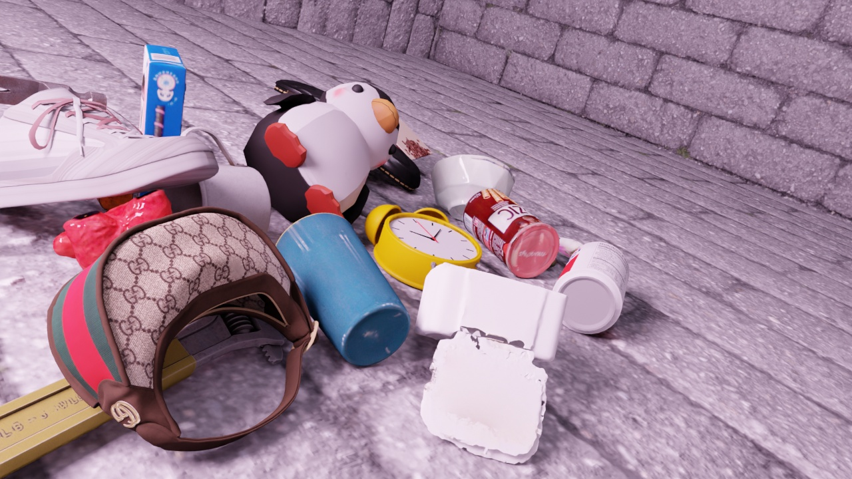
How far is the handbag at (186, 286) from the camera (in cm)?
38.0
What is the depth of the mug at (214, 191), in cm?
55.2
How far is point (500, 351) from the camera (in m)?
0.411
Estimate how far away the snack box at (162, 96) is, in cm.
58.9
